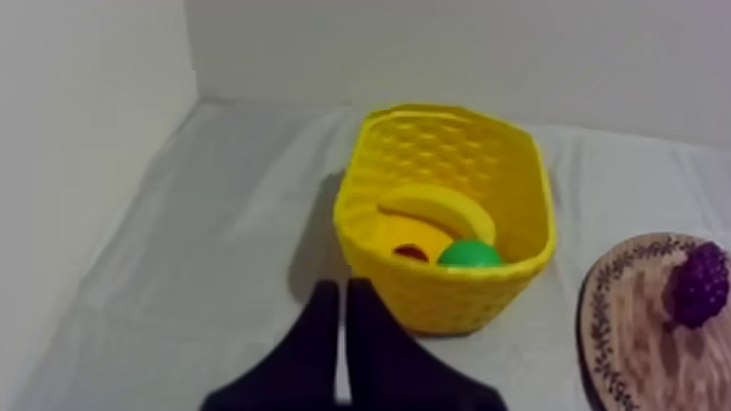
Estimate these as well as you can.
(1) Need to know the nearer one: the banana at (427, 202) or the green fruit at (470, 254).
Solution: the green fruit
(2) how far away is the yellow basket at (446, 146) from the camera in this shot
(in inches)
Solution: about 20.4 in
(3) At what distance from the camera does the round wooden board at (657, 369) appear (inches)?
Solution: about 13.5 in
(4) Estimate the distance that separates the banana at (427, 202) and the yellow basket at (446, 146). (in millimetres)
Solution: about 68 mm
